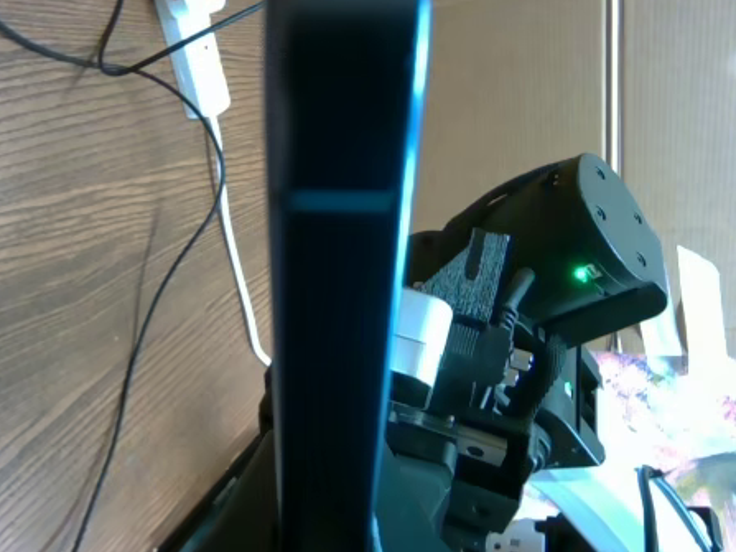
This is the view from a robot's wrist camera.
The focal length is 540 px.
(1) Could you check which is nearer to the camera, point (x=214, y=271) or point (x=479, y=22)? Answer in JSON.
Solution: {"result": "point (x=214, y=271)"}
(2) does point (x=731, y=195) sit closer to the lens than point (x=20, y=470) does
Answer in JSON.
Solution: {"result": false}
(3) Which would the camera see as farther away: point (x=486, y=470) or point (x=122, y=198)? Answer in JSON.
Solution: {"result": "point (x=122, y=198)"}
(4) Looking at this photo, what's the depth of point (x=139, y=74) (inches)? Round it. Answer in JSON.
Solution: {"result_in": 20}
